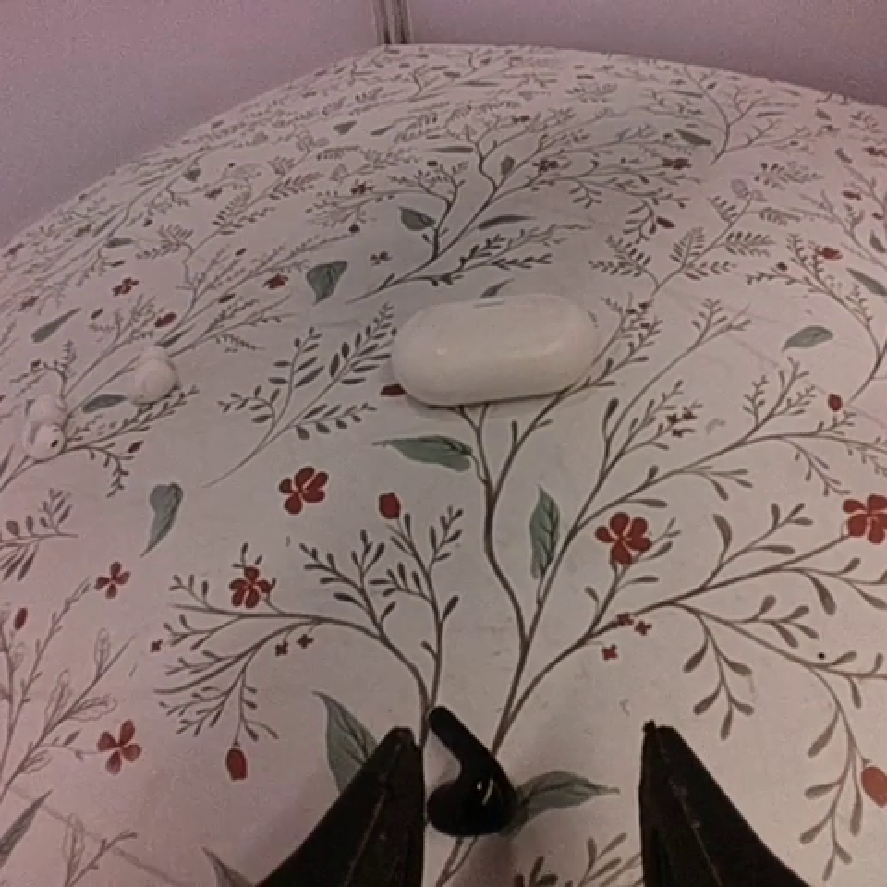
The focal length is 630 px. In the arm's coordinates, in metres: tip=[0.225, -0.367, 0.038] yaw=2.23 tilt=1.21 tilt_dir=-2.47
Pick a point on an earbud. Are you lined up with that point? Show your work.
Earbud: at (472, 804)
Where the gripper would land if lowered vertically: (538, 795)
Gap right in the picture ≈ -0.014 m
Gap up in the picture ≈ -0.003 m
Picture right, in the arm's axes = (cos(yaw), sin(yaw)) = (cos(2.23), sin(2.23)) = (-0.612, 0.790)
Picture up, in the arm's axes = (-sin(yaw), cos(yaw)) = (-0.790, -0.612)
Move = gap right * picture right + gap up * picture up = -0.014 * (-0.612, 0.790) + (-0.003) * (-0.790, -0.612) = (0.011, -0.009) m
Target = tip + move = (0.225, -0.367) + (0.011, -0.009) = (0.236, -0.376) m
Length of the move = sqrt(0.011^2 + (-0.009)^2) = 0.014 m
Lined up (within 0.02 m)? 0.014 < 0.02, so yes
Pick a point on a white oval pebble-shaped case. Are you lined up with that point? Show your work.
White oval pebble-shaped case: at (518, 346)
Where the gripper would land if lowered vertically: (538, 795)
Gap right in the picture ≈ -0.005 m
Gap up in the picture ≈ 0.124 m
Picture right, in the arm's axes = (cos(yaw), sin(yaw)) = (cos(2.23), sin(2.23)) = (-0.612, 0.790)
Picture up, in the arm's axes = (-sin(yaw), cos(yaw)) = (-0.790, -0.612)
Move = gap right * picture right + gap up * picture up = -0.005 * (-0.612, 0.790) + 0.124 * (-0.790, -0.612) = (-0.095, -0.080) m
Target = tip + move = (0.225, -0.367) + (-0.095, -0.080) = (0.130, -0.447) m
Length of the move = sqrt((-0.095)^2 + (-0.080)^2) = 0.124 m
Lined up (within 0.02 m)? 0.124 >= 0.02, so no
